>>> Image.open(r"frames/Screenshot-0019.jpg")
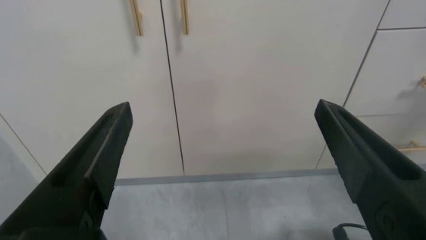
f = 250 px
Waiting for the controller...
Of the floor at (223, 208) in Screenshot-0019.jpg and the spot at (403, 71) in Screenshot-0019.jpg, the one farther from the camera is the floor at (223, 208) in Screenshot-0019.jpg.
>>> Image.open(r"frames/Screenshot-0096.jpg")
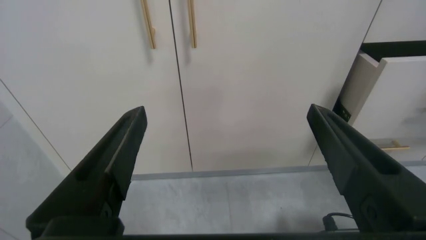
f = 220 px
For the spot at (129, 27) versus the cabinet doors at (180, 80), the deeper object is the cabinet doors at (180, 80).
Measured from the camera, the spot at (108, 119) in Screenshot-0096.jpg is 0.561 m away.
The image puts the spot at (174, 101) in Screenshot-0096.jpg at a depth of 0.532 m.
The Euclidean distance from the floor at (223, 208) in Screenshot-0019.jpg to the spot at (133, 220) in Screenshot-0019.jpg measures 0.269 m.
